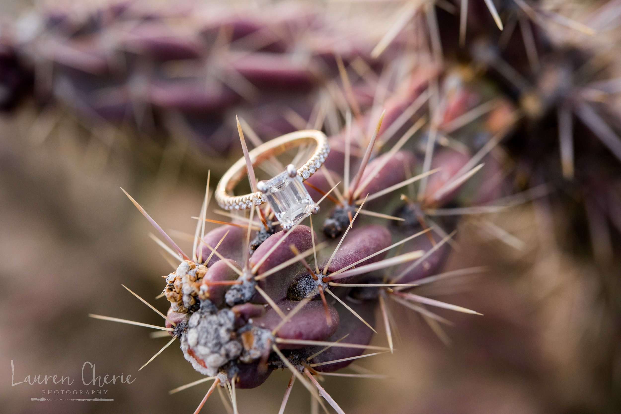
Prompt: Could you check which is nearer to the camera, the gold ring band or the emerald cut diamond?
Response: the emerald cut diamond

Prompt: How far away does the engagement ring sit from the point where this was shot?
Response: I'd say 86 millimetres.

Prompt: What does the gold ring band measure lengthwise?
Response: It's 22 millimetres long.

